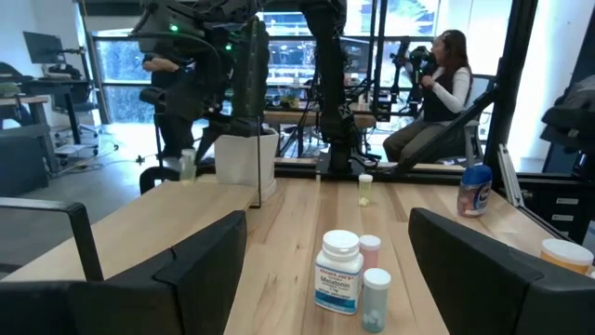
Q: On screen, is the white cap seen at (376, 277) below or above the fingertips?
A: In the frame, the white cap seen at (376, 277) is below the fingertips.
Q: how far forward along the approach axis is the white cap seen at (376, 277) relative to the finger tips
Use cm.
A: The white cap seen at (376, 277): 14.7 cm.
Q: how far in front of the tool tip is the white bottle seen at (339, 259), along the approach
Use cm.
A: 16.6 cm or so.
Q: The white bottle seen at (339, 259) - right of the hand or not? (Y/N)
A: Y
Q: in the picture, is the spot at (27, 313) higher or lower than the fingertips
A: The spot at (27, 313) is lower in the picture.
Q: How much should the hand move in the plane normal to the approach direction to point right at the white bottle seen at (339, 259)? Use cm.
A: You'd move 3.0 cm right and 13.7 cm down.
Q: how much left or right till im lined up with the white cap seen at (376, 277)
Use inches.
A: That's 2.6 in right.
